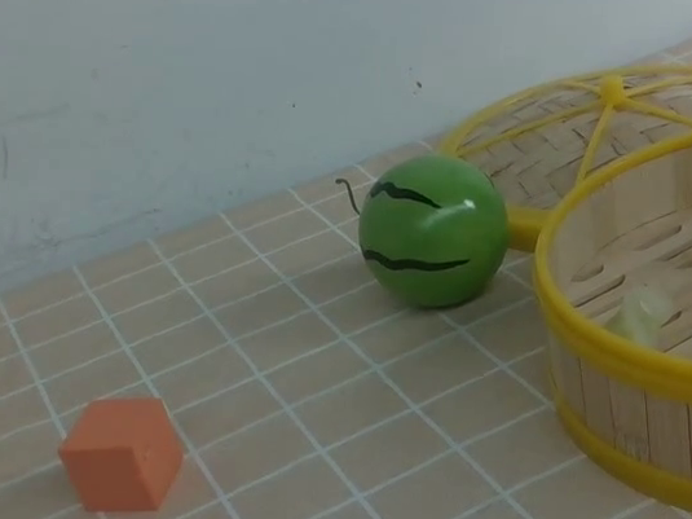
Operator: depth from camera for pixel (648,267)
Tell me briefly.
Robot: The depth of pixel (648,267) is 52.9 cm.
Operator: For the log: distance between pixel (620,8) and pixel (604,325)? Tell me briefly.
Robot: The direct distance between pixel (620,8) and pixel (604,325) works out to 41.6 cm.
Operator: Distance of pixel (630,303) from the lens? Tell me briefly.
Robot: The range from the camera to pixel (630,303) is 48.0 cm.
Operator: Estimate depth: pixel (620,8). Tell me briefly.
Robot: The camera is separated from pixel (620,8) by 82.7 cm.
